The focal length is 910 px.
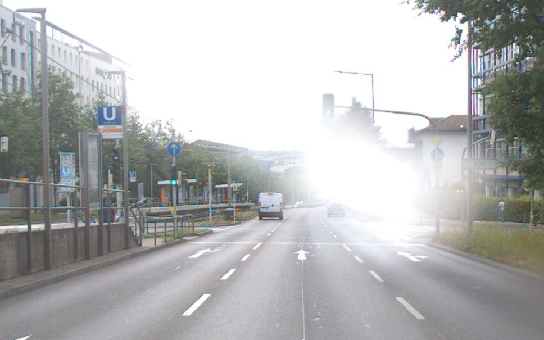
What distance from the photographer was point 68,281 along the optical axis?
55.5 feet

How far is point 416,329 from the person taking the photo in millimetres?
11105

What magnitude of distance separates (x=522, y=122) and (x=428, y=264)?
4040 millimetres

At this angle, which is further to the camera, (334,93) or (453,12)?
(334,93)

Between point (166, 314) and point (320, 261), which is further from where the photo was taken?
point (320, 261)

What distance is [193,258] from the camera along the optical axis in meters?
23.8

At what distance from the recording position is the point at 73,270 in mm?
18472

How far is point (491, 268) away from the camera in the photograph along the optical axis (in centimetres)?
2109

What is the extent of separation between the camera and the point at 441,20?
2262cm

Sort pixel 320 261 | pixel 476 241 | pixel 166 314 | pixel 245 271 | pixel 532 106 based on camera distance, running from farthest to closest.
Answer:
pixel 476 241 → pixel 320 261 → pixel 532 106 → pixel 245 271 → pixel 166 314

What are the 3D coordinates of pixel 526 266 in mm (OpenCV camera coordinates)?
(5767, 2065, 20193)

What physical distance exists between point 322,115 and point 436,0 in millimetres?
18714

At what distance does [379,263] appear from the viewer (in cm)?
2274

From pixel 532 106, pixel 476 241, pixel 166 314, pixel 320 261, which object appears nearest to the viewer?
pixel 166 314

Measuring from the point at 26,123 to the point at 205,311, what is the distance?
69.2 meters

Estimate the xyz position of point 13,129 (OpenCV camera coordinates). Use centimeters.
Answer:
(-2201, -323, 7921)

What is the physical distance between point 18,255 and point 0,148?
2492 inches

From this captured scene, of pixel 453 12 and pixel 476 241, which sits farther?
pixel 476 241

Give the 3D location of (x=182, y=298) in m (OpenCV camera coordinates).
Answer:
(-1.39, 1.92, 14.27)

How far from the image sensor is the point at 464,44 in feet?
70.8

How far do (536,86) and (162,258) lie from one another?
1022 centimetres

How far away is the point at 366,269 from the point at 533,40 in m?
6.88

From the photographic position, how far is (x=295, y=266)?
21.8 m
